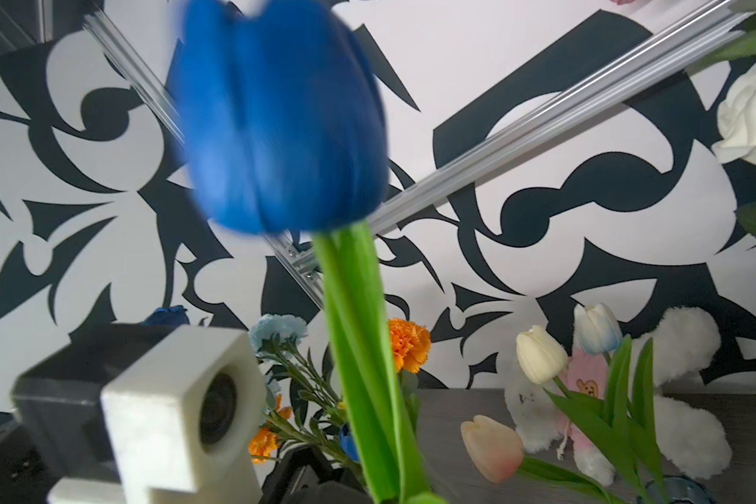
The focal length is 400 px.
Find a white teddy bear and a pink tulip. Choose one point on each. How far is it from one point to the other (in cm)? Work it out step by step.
White teddy bear: at (686, 337), depth ≈ 47.5 cm
Pink tulip: at (495, 447), depth ≈ 28.4 cm
Offset across the image ≈ 26.3 cm
Depth offset = 47.5 - 28.4 = 19.1 cm
Straight-line distance = sqrt(offset across the image^2 + depth offset^2) = sqrt(26.3^2 + 19.1^2) = 32.5 cm
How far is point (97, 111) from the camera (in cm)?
69.8
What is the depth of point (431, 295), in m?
0.776
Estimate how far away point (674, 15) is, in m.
0.345
